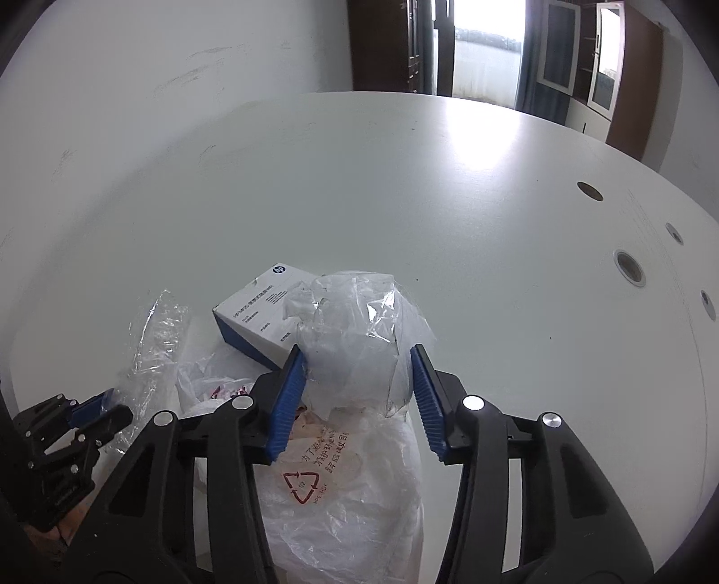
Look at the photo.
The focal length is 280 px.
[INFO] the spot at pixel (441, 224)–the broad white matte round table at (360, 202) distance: 10.2 cm.
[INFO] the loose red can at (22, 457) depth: Not in frame.
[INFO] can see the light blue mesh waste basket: No.
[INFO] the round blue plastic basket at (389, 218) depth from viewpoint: Not in frame.
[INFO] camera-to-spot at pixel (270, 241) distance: 29.4 cm.
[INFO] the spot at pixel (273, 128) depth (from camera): 56.6 cm.
